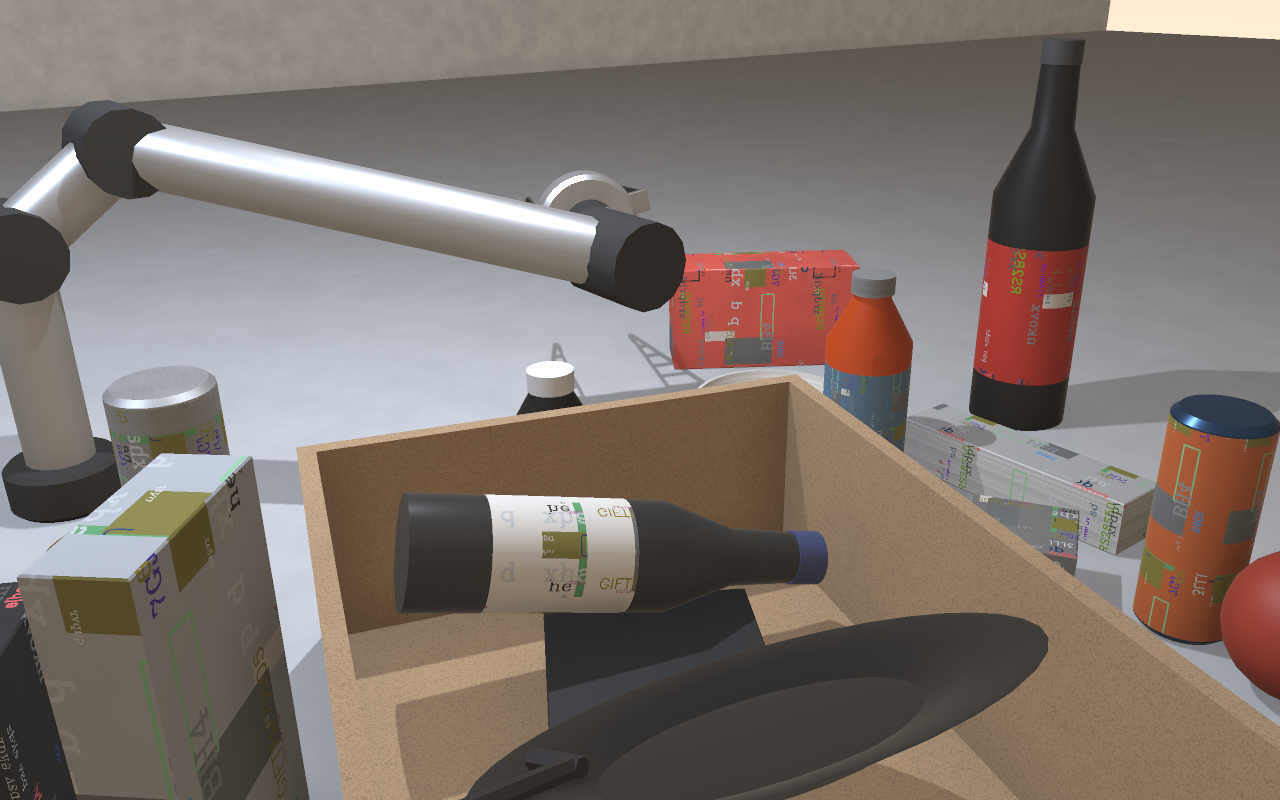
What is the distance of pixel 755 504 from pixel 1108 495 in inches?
8.97

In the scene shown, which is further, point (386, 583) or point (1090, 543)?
point (1090, 543)

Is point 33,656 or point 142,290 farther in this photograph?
point 142,290

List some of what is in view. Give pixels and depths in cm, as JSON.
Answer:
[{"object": "can", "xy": [1203, 513], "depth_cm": 57.2}, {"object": "plate", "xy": [789, 711], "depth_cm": 44.0}]

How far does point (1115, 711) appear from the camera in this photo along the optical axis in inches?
16.62

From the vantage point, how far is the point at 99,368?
1.040 m

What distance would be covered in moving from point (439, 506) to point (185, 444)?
22.3 cm

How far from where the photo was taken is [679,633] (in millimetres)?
563

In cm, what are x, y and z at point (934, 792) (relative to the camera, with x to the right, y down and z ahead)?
(13.6, 18.2, 49.7)

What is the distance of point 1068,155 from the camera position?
806mm

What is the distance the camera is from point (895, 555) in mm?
566

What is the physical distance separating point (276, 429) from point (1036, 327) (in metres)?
0.623

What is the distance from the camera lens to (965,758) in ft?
1.698

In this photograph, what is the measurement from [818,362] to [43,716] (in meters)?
0.726

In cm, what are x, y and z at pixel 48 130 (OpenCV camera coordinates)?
(-139.7, -63.6, 253.6)

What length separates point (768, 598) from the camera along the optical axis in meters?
0.648

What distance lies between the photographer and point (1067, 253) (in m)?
0.821

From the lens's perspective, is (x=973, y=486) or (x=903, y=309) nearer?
(x=973, y=486)
